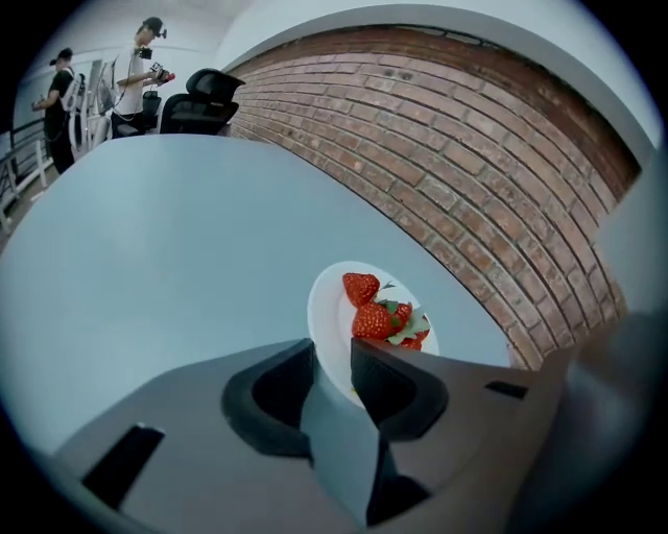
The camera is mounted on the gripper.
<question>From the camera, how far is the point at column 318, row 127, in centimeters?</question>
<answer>51.5 centimeters</answer>
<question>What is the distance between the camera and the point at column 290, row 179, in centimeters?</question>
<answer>33.9 centimeters</answer>
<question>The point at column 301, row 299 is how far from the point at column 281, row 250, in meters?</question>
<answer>0.061 meters</answer>
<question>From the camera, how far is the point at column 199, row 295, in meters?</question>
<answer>0.092 meters</answer>
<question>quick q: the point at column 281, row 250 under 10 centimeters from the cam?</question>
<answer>No</answer>
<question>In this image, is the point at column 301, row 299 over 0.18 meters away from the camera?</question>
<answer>No</answer>
